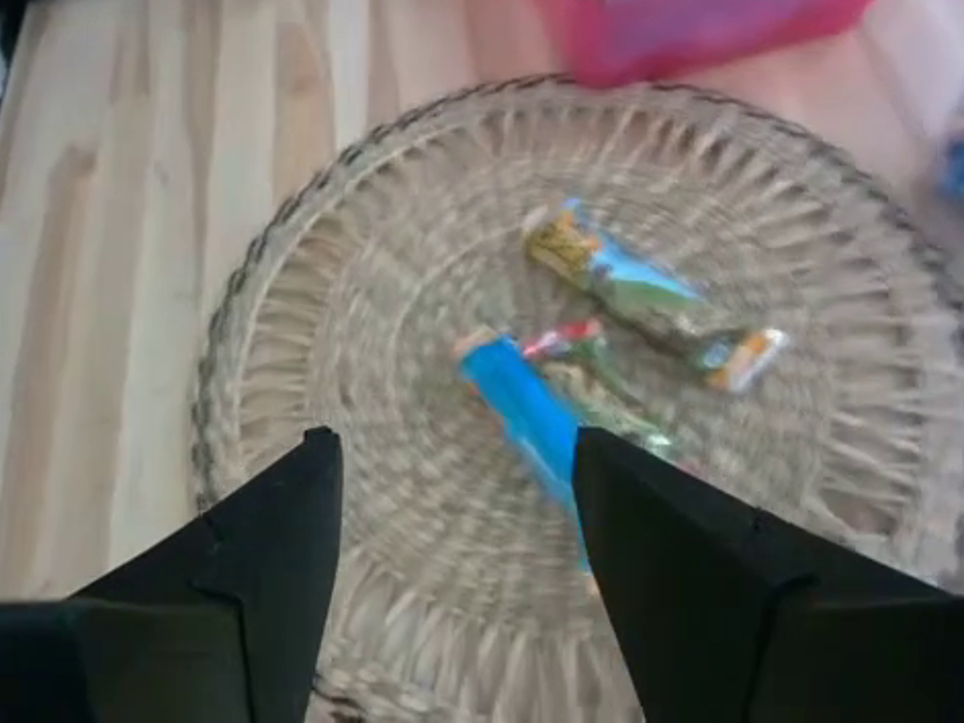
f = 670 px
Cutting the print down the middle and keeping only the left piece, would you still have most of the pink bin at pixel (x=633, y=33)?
No.

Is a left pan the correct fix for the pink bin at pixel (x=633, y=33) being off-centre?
No.

